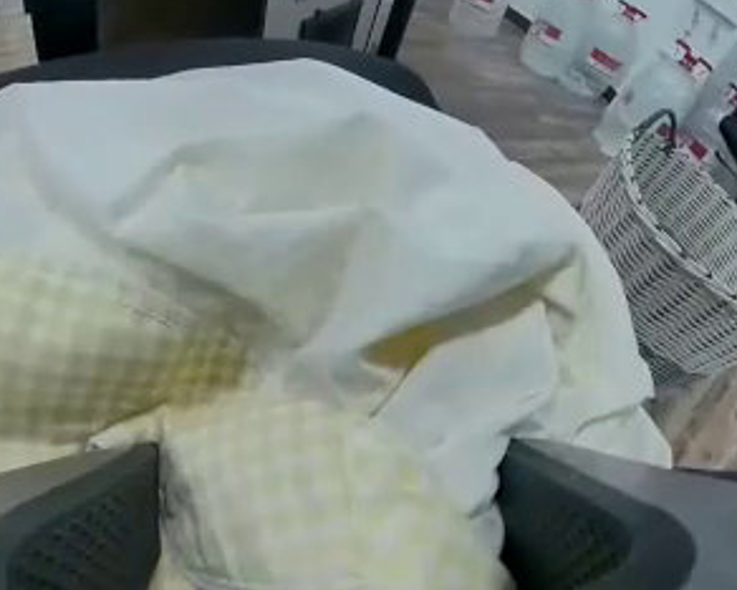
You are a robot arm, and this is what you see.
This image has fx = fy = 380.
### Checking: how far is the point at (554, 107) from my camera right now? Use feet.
5.7 feet

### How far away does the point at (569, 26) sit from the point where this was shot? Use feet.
5.6 feet

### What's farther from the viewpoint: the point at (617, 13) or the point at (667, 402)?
The point at (617, 13)

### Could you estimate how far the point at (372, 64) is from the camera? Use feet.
0.7 feet

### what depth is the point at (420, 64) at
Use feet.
5.0 feet

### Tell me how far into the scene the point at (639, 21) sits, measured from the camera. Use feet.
5.4 feet

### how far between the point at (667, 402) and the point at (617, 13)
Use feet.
6.9 feet

